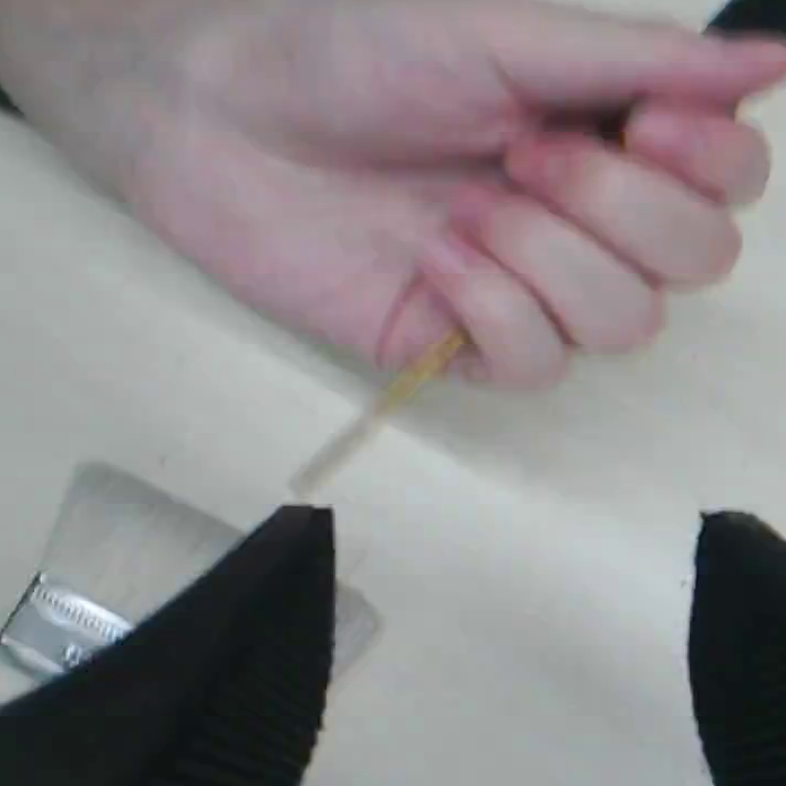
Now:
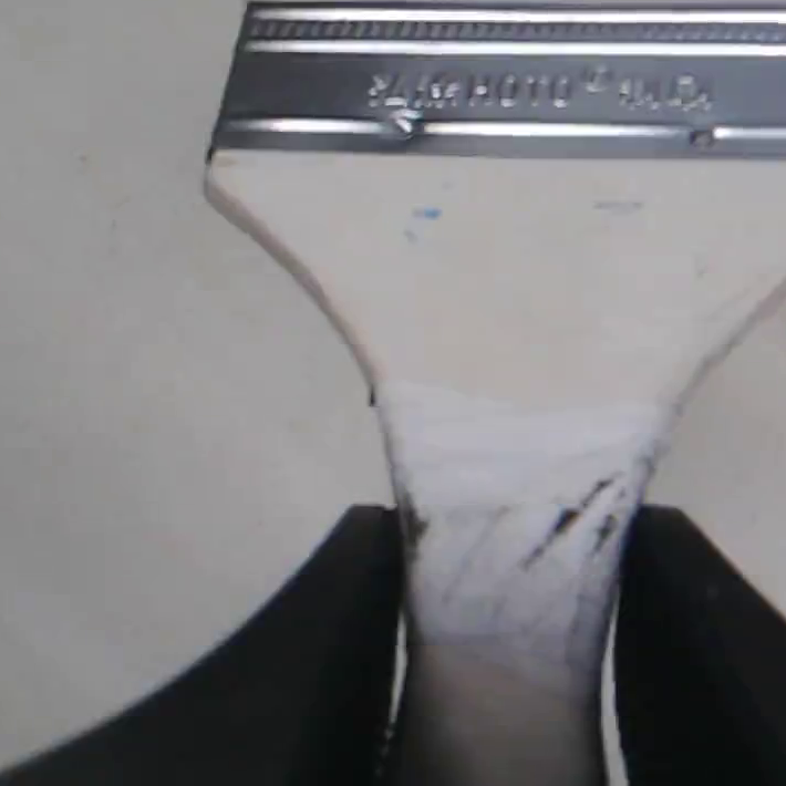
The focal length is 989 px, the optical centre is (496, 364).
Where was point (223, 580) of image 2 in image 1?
out of view
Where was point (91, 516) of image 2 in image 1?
out of view
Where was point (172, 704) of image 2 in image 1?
on the gripper
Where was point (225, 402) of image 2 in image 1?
out of view
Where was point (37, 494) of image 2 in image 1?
out of view
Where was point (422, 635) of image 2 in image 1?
on the gripper
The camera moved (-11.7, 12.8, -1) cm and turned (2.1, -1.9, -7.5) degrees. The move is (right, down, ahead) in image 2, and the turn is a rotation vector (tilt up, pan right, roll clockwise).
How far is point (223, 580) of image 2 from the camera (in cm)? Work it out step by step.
Same point in image 1: out of view, so can't triangulate
Depth ≈ 29.9 cm
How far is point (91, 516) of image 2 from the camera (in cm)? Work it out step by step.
Same point in image 1: out of view, so can't triangulate
Depth ≈ 30.6 cm
